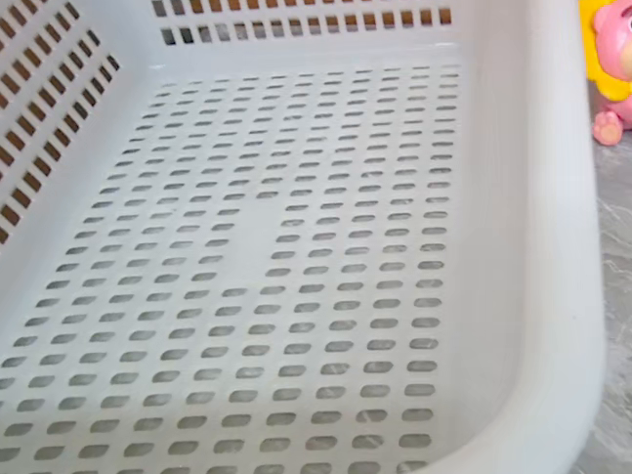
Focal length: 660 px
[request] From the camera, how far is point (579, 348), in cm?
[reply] 9.9 cm
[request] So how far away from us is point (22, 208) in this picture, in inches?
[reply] 13.3 in
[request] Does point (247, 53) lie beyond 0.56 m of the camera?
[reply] no
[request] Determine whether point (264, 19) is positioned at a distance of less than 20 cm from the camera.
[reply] no
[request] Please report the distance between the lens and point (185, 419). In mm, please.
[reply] 252 mm
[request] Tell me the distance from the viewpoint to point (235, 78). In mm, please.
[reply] 408 mm
